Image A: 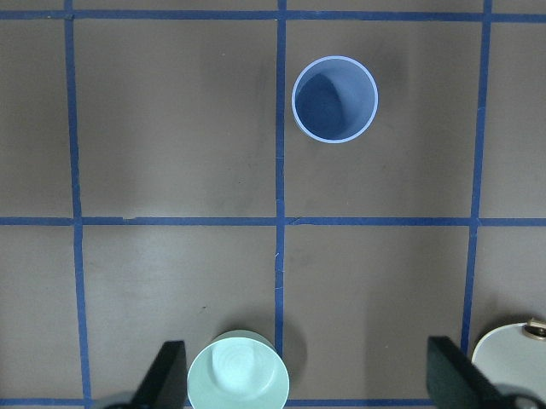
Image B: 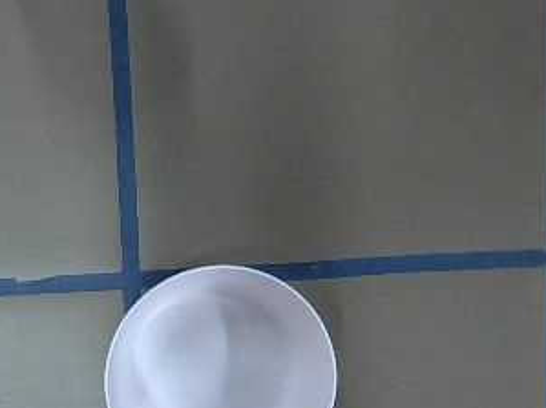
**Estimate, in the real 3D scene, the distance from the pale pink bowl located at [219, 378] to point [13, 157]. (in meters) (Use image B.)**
~0.169 m.

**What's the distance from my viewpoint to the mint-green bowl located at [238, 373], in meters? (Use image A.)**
~0.506 m.

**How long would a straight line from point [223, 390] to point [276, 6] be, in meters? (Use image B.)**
~0.215 m.

